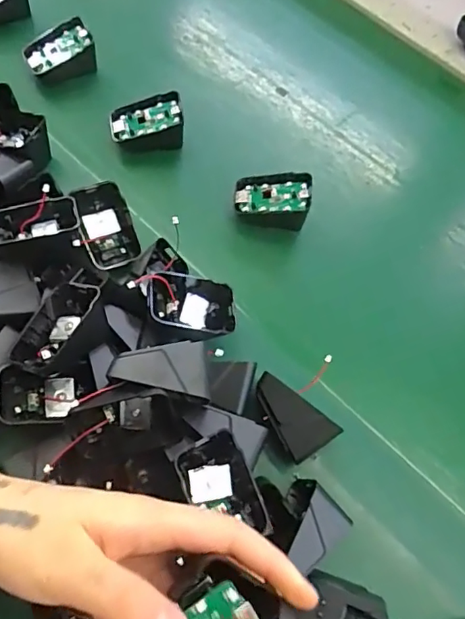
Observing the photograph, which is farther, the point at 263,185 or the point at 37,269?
the point at 263,185

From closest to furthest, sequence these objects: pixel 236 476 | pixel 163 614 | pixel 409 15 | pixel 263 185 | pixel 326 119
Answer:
pixel 163 614, pixel 236 476, pixel 263 185, pixel 326 119, pixel 409 15

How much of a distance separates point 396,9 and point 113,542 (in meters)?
0.69

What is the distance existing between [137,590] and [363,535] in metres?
0.23

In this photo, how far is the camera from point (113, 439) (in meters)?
0.35

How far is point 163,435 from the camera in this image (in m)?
0.35

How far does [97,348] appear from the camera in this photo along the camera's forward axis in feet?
1.25

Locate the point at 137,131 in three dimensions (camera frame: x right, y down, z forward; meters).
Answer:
(-0.090, -0.166, 0.498)

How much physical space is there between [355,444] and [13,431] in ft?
0.83

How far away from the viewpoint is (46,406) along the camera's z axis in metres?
0.36

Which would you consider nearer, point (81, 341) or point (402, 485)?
point (81, 341)

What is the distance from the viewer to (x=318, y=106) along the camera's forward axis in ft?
1.87

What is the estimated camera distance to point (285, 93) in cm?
57.7

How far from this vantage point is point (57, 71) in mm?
538

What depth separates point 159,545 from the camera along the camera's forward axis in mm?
230

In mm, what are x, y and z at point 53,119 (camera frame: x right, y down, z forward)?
(-181, -192, 535)

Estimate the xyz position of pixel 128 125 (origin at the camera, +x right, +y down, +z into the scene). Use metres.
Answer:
(-0.100, -0.176, 0.509)

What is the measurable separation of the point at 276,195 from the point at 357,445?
0.23m

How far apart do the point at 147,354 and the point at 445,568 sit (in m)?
0.27

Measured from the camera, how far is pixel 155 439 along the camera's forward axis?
34.8cm

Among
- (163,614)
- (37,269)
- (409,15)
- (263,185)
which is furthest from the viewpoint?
(409,15)

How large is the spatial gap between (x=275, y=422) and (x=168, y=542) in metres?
0.15

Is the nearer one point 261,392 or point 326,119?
point 261,392
